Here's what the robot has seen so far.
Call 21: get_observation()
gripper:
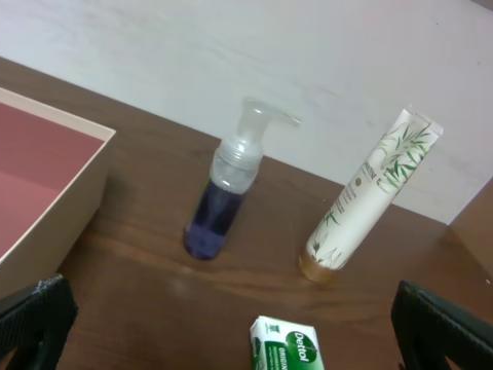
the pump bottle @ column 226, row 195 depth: 0.308 m
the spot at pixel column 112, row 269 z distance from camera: 0.290 m
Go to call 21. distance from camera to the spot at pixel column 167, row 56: 0.541 m
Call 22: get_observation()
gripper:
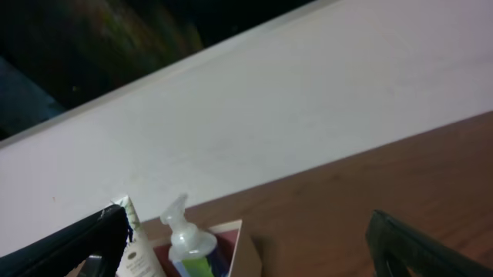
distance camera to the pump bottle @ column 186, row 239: 0.359 m
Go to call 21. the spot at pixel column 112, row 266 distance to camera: 0.293 m
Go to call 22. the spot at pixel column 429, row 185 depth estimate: 0.438 m
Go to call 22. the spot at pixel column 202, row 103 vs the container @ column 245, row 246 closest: the container @ column 245, row 246
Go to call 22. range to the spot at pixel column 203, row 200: 0.713 m
